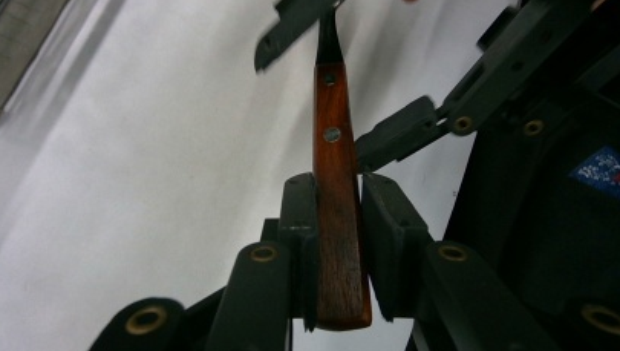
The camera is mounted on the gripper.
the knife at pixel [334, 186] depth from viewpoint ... 91 millimetres
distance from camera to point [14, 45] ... 161 millimetres
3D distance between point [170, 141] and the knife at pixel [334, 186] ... 123 millimetres
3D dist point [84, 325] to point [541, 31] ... 223 millimetres
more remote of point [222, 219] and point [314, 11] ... point [222, 219]
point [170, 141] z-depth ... 180 millimetres
